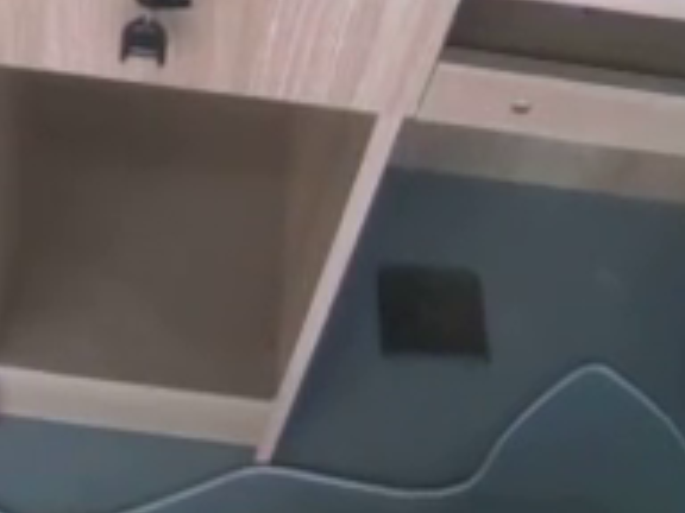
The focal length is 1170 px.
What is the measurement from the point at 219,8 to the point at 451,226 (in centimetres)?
76.9

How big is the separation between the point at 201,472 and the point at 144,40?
2.066 feet

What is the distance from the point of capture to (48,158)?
1155 mm

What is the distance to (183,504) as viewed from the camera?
1.14 meters

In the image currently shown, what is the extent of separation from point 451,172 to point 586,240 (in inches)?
6.68

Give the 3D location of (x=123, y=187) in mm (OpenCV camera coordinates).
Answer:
(-222, -68, 1161)

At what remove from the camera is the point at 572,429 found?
127.0cm

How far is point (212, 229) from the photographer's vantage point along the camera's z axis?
115.7 cm

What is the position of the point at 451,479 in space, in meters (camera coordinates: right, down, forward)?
(0.102, 0.223, 1.211)

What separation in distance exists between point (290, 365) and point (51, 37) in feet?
1.44

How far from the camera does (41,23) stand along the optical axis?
0.64 metres

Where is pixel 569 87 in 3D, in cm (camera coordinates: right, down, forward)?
(12.4, -9.6, 69.2)

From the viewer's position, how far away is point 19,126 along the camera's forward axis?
1.01 m

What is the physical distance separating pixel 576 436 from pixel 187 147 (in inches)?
19.60

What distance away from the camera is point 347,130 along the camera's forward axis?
0.85 meters

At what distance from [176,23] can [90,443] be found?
0.62m

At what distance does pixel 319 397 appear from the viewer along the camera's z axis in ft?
4.03

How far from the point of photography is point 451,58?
0.68m

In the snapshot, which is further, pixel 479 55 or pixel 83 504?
pixel 83 504
